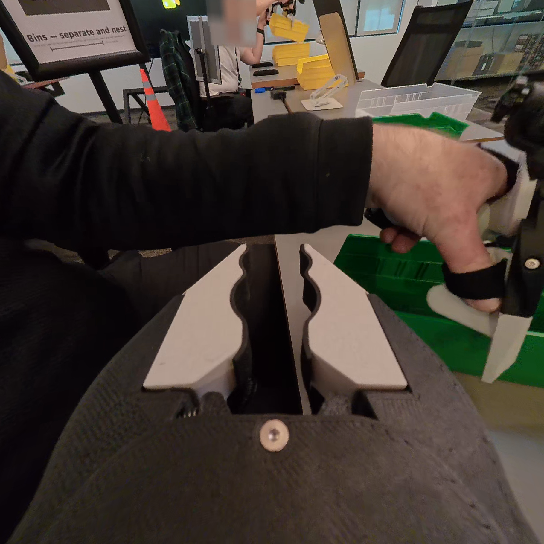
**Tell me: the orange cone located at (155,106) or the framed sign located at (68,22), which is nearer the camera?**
The framed sign, by the look of it.

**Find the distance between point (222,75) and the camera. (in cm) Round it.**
It's about 159 centimeters away.

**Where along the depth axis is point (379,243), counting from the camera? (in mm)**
I'd estimate 260 millimeters.

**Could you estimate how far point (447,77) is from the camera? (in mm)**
Looks like 4022 millimeters.

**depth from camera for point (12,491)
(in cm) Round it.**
I'd estimate 17 centimeters.

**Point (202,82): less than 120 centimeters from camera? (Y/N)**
N

